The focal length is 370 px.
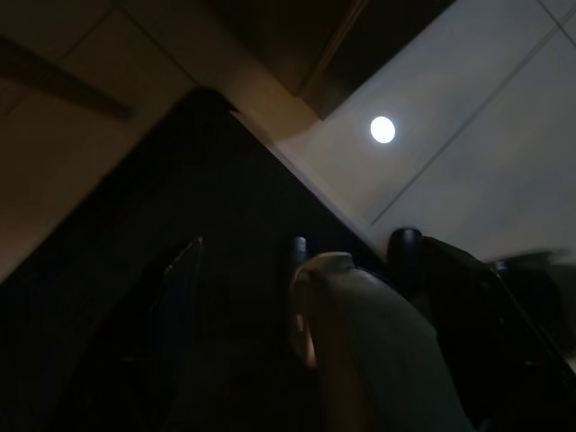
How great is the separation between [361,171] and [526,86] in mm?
306

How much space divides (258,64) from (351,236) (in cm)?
33.3

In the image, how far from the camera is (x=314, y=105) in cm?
60.3

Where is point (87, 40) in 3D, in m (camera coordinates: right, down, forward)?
(-0.324, -0.279, 0.581)

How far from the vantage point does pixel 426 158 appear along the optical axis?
2.082 feet

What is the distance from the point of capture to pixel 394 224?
655 mm

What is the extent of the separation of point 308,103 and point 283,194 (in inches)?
6.17

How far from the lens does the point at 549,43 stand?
60.4cm

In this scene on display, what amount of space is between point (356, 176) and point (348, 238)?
11.1 cm

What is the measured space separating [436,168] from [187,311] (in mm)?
620

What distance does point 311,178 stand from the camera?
639 mm

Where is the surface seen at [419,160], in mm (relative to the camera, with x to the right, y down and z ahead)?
(223, -94, 634)

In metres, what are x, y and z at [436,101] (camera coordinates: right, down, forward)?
(0.244, -0.190, 0.611)

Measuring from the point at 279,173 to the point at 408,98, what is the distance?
0.246m

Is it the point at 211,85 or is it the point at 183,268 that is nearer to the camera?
the point at 183,268

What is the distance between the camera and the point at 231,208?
2.056ft

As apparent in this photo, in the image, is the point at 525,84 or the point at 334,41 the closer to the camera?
the point at 334,41

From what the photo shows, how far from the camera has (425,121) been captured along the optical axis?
615mm

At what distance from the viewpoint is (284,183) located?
0.624 meters

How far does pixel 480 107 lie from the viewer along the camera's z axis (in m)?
0.611

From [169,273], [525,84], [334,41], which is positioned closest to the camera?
[169,273]

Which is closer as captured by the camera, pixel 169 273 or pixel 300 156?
pixel 169 273

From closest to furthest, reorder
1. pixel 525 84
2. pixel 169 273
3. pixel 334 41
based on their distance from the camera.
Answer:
pixel 169 273 < pixel 334 41 < pixel 525 84
